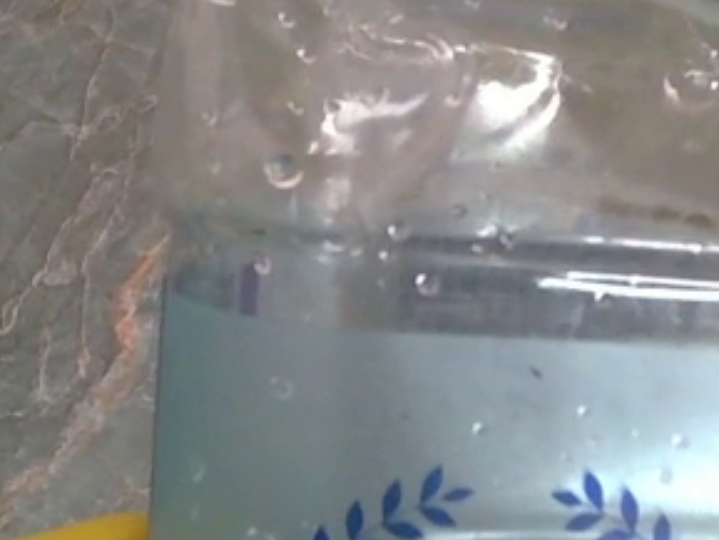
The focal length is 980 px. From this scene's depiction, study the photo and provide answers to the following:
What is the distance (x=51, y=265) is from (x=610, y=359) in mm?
285

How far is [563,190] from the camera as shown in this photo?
67mm

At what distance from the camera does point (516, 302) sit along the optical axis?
0.06 metres

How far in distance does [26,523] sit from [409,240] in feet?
0.89

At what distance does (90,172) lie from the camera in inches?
12.92

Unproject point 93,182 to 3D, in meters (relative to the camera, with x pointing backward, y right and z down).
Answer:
(-0.327, -0.085, -0.029)

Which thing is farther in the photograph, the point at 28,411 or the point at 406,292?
the point at 28,411

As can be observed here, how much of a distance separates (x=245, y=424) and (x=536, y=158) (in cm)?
2.7

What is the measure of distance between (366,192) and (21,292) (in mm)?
274

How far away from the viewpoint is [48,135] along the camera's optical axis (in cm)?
33.2

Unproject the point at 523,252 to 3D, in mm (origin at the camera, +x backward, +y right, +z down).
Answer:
(-64, 11, -1)

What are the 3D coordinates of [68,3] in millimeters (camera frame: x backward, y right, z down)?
(-342, -99, -91)

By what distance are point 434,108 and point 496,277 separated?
0.58 inches

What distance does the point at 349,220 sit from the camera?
0.07 metres

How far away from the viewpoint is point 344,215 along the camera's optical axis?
0.220ft

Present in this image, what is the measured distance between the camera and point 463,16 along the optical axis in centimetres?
7.4

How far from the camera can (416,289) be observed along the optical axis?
6.3 cm

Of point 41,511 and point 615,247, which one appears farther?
point 41,511

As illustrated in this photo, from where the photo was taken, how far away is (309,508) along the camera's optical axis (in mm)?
63

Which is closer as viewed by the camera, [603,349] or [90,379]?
[603,349]
